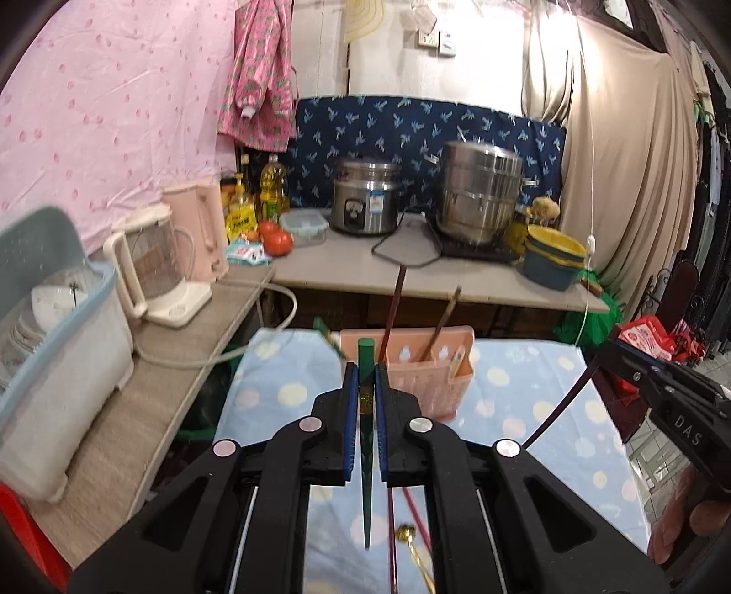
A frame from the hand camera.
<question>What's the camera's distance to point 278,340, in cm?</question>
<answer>55.0 cm.</answer>
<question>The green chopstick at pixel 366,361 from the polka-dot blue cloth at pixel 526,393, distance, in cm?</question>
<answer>47.3 cm.</answer>
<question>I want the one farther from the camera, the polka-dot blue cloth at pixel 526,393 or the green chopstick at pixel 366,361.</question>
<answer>The polka-dot blue cloth.</answer>
